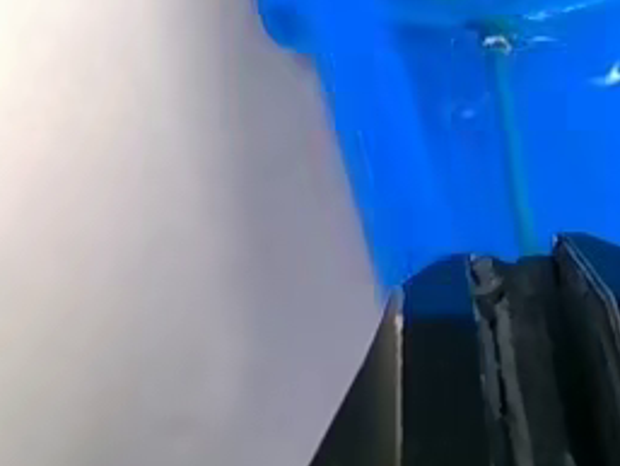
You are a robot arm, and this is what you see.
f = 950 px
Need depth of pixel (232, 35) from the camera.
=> 8.6in, roughly.
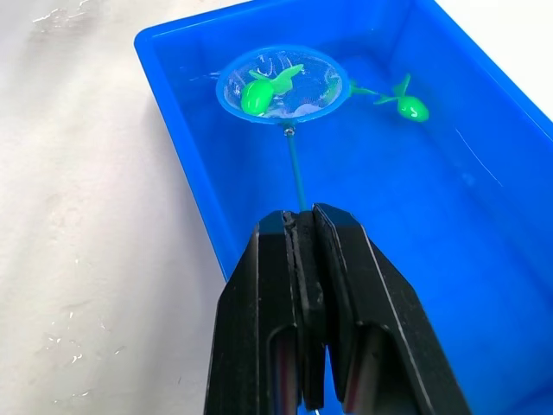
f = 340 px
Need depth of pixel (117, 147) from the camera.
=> 10.8in, roughly.
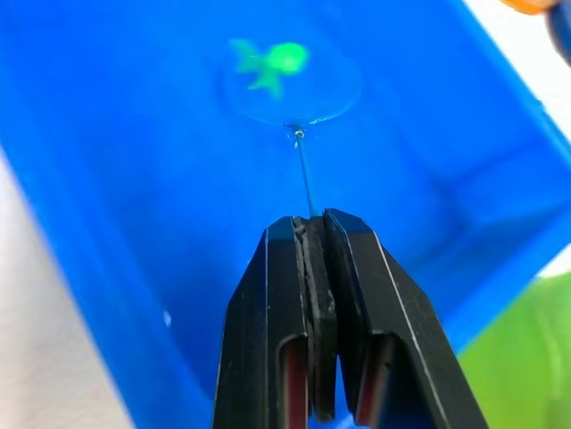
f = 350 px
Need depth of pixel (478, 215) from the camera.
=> 7.9in, roughly.
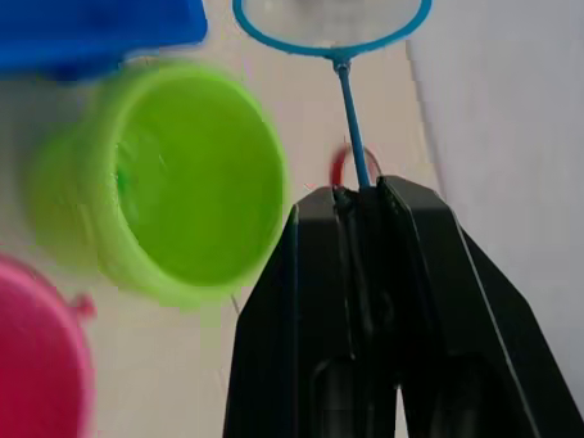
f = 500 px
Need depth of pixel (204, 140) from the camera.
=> 10.0in, roughly.
